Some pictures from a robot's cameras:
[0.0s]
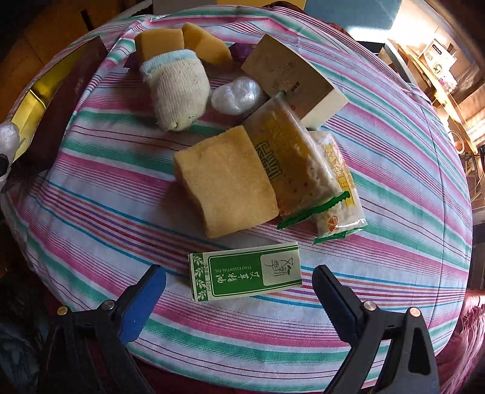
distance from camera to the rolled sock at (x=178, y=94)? The distance between the lens and the rolled sock at (x=178, y=94) is 12.3 centimetres.
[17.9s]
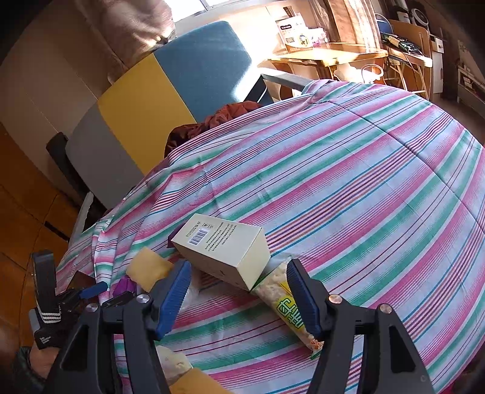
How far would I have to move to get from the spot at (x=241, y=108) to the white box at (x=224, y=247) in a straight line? The real-world distance between the spot at (x=241, y=108) and the white box at (x=224, y=247) is approximately 59.5 centimetres.
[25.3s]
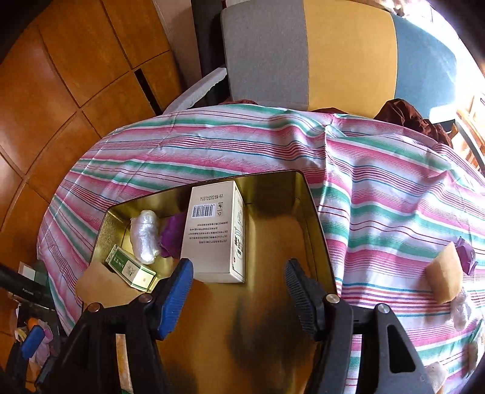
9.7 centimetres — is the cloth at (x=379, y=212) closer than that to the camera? no
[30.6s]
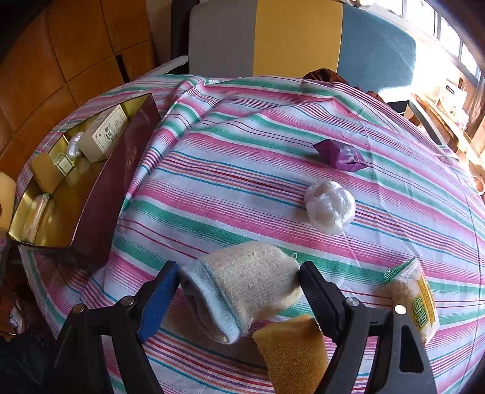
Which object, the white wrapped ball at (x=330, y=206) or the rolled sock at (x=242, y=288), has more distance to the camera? In this photo, of the white wrapped ball at (x=330, y=206) and the rolled sock at (x=242, y=288), the more distant one is the white wrapped ball.
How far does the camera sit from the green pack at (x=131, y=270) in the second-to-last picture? The camera sees the green pack at (x=131, y=270) in the second-to-last picture at a depth of 18.9 centimetres.
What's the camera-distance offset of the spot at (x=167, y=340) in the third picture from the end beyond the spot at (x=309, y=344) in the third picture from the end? Subtracting the depth of the spot at (x=309, y=344) in the third picture from the end from that of the spot at (x=167, y=340) in the third picture from the end gives 6.6 centimetres.
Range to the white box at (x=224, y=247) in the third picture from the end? The camera sees the white box at (x=224, y=247) in the third picture from the end at a depth of 17.8 centimetres.
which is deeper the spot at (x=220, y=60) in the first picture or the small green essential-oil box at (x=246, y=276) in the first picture Measured from the camera, the farther of the spot at (x=220, y=60) in the first picture and the small green essential-oil box at (x=246, y=276) in the first picture is the spot at (x=220, y=60) in the first picture.
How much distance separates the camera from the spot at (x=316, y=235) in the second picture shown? The camera is separated from the spot at (x=316, y=235) in the second picture shown by 20.4 centimetres.
